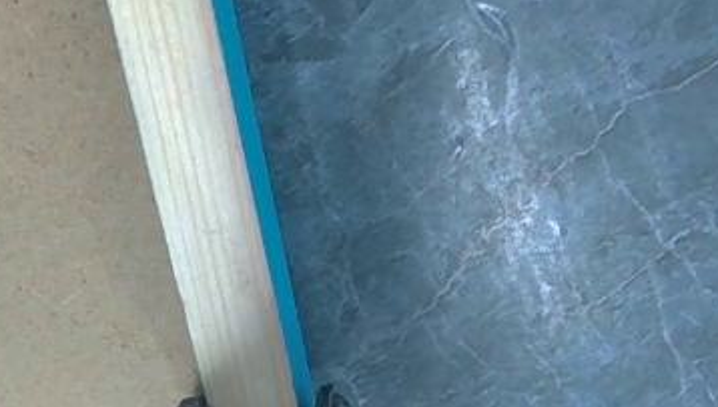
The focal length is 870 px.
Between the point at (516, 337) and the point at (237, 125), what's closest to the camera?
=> point at (237, 125)
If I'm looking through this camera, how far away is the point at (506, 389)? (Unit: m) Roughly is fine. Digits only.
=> 0.16
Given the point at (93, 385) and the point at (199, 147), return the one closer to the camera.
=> point at (199, 147)
